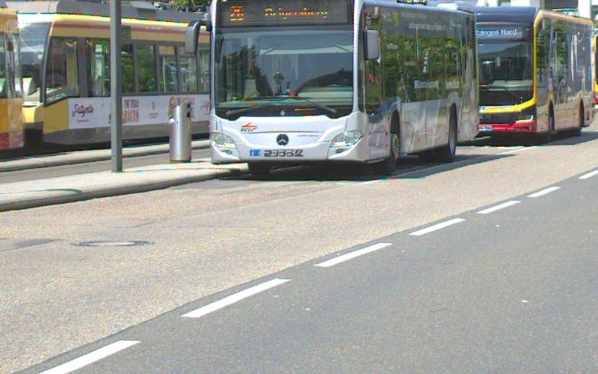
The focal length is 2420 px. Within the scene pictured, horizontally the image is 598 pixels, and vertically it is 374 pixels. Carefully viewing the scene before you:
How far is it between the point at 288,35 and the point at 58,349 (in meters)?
24.2

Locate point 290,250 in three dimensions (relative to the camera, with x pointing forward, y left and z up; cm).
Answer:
(2242, 8, -58)

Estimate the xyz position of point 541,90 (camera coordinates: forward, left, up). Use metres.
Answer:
(56.51, -5.69, 2.25)

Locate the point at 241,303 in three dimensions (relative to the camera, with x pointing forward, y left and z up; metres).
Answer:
(17.05, 0.40, -0.81)

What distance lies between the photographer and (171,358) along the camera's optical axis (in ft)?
44.8

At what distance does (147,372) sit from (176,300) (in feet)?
13.4

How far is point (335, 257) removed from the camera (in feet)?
69.7

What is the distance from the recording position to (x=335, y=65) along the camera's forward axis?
38.7 m

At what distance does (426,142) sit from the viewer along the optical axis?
1613 inches

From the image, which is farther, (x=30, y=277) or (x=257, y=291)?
(x=30, y=277)

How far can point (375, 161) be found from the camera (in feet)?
125

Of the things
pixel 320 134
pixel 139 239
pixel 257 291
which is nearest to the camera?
pixel 257 291

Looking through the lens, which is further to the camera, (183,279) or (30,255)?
(30,255)

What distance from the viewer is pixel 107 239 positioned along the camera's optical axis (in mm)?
23519

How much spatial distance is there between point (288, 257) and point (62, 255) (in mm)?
1987

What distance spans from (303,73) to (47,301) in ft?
78.0

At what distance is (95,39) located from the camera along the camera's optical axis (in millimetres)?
51367

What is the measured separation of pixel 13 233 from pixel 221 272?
5437 mm

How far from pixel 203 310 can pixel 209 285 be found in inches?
80.9

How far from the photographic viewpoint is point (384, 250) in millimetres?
22336

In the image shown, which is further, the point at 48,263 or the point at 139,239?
the point at 139,239

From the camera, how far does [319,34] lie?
37.9 metres

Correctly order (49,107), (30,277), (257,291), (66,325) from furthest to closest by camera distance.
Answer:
(49,107)
(30,277)
(257,291)
(66,325)
